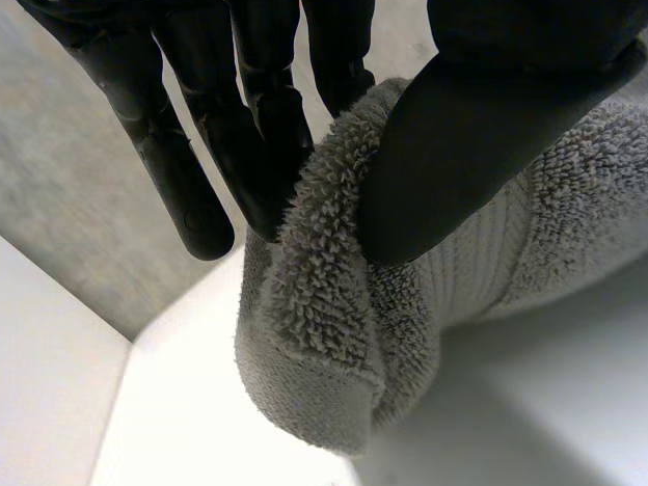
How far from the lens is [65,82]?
635 millimetres

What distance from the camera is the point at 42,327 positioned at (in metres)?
0.58

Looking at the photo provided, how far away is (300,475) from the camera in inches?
10.55

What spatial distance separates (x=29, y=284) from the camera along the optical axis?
2.067 ft

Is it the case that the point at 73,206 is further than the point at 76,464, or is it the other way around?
the point at 73,206

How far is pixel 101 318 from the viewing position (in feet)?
2.43

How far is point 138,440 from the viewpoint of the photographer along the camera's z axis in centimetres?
45.1

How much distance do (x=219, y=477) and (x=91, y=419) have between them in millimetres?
308

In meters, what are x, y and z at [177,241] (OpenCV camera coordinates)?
(-0.270, -0.003, 0.747)

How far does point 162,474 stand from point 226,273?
371 millimetres

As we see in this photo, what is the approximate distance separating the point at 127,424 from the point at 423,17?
82.2 centimetres

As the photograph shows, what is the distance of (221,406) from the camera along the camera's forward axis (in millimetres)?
394

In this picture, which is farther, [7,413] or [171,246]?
[171,246]

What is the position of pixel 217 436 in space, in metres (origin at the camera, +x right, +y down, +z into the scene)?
(-0.095, 0.174, 0.362)

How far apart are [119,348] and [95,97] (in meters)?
0.42

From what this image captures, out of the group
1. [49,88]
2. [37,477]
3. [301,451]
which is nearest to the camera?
[301,451]

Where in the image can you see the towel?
(323, 348)

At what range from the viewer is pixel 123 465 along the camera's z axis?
433 mm
